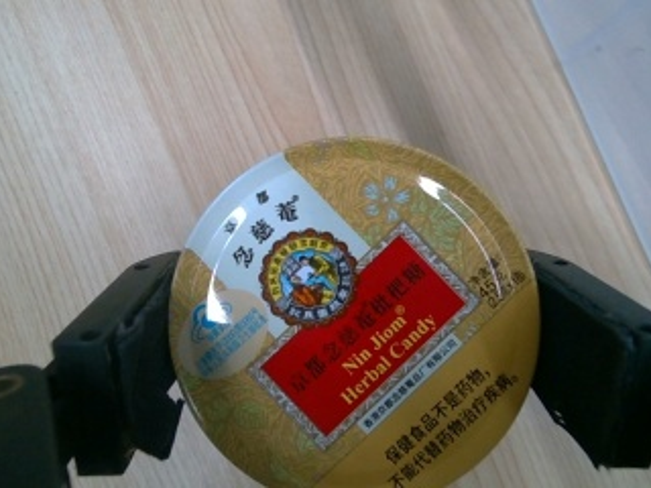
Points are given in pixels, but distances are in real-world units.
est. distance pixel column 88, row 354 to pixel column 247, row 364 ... 1.1 in.
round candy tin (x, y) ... column 352, row 314
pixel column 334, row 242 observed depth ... 3.1 in.
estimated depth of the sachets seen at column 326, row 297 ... Not in this picture.
